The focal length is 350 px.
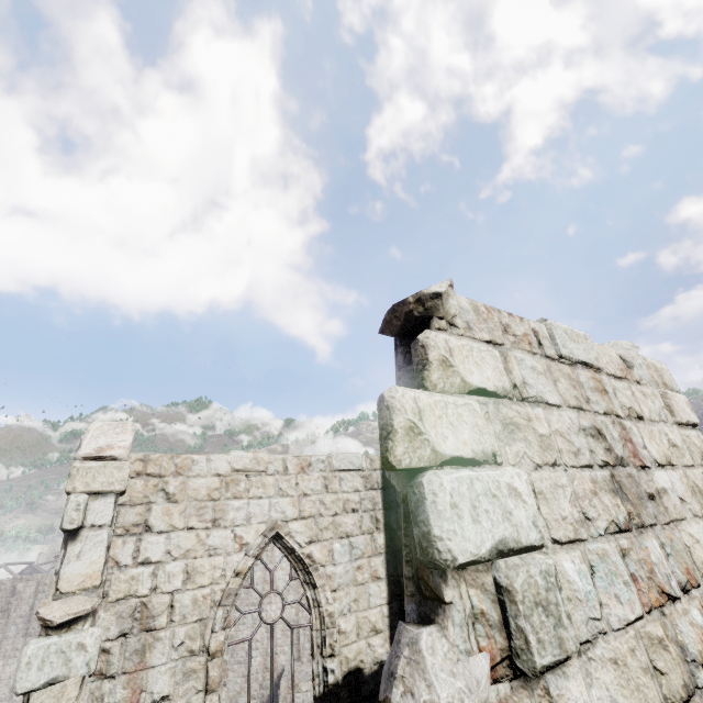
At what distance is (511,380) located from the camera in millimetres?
2361

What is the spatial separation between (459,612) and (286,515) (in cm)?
582

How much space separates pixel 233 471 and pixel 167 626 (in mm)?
2286

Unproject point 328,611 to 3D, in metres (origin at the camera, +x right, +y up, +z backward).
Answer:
(-0.40, -4.62, -6.25)

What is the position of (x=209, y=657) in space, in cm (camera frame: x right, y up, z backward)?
(-207, -445, -511)

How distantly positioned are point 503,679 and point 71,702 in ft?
13.0

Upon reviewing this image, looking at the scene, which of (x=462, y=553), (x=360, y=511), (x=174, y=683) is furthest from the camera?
(x=360, y=511)

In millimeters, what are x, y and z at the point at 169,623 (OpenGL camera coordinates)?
(-2638, -3946, -5102)

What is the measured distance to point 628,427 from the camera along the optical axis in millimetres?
3035

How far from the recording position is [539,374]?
2.61 m

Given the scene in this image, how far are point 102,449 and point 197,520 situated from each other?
2.26 m

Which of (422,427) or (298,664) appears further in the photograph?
(298,664)

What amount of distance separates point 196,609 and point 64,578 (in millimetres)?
2435

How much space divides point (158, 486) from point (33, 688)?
2.82 meters

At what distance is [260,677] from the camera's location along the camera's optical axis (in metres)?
23.6

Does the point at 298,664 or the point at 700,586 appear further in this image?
the point at 298,664

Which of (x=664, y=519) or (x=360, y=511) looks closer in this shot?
(x=664, y=519)

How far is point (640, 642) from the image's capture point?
1.92 m

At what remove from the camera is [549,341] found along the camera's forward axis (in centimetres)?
294

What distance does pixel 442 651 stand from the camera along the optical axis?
134 centimetres

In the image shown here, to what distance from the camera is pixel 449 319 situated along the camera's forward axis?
227cm

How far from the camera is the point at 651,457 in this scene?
9.93ft

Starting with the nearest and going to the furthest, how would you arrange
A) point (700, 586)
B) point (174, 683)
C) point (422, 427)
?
point (422, 427) → point (700, 586) → point (174, 683)
